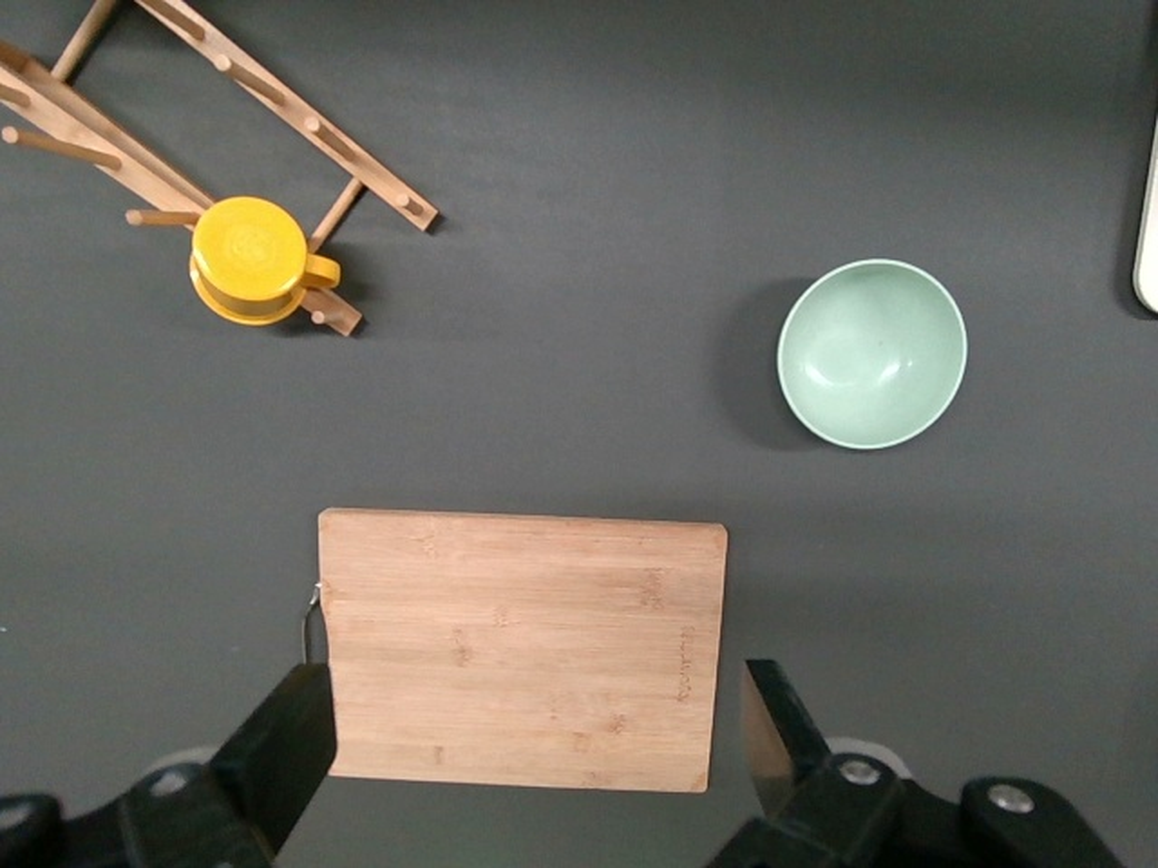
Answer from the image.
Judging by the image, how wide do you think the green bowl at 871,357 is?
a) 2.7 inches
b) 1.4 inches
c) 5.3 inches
c) 5.3 inches
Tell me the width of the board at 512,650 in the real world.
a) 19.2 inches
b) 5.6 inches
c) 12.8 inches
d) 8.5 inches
c) 12.8 inches
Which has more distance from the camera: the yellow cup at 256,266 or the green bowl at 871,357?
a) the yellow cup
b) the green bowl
b) the green bowl
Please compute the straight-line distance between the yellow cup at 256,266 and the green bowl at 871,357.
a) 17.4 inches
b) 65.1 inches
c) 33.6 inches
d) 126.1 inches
a) 17.4 inches
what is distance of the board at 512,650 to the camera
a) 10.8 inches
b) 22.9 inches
b) 22.9 inches
